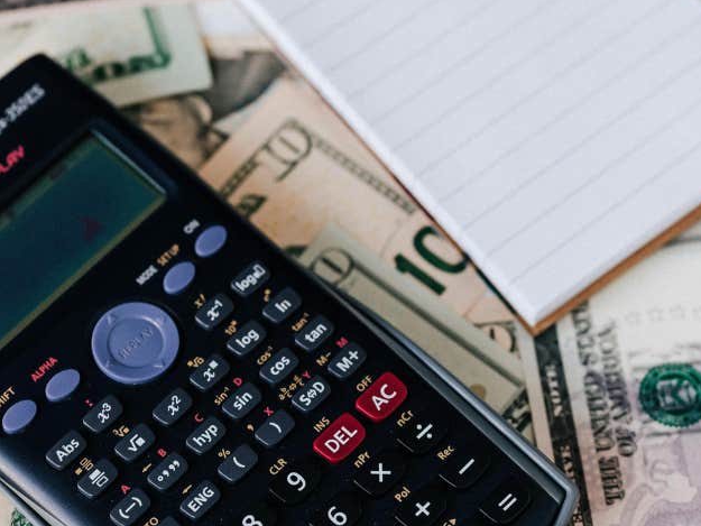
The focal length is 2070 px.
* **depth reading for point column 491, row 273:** 479mm
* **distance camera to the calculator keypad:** 442mm
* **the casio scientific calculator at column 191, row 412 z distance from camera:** 448mm
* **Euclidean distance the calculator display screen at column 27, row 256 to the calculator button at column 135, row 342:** 33mm
